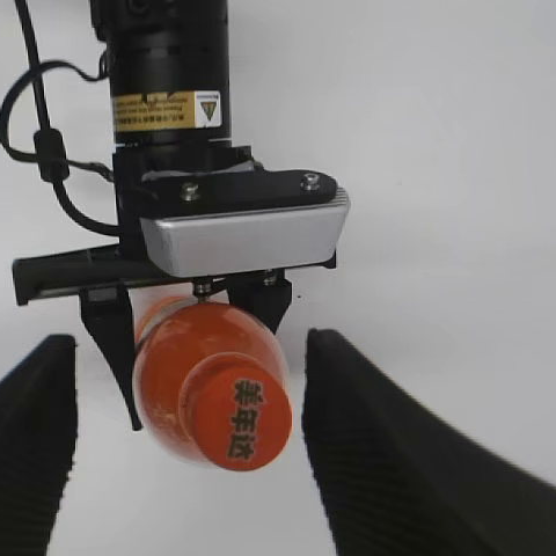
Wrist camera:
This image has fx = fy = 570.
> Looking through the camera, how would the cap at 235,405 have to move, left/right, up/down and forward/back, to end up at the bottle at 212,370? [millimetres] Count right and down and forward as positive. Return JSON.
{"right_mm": -6, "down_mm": -8, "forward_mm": 8}
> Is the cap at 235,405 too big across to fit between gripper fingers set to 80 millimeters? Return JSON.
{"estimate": false}
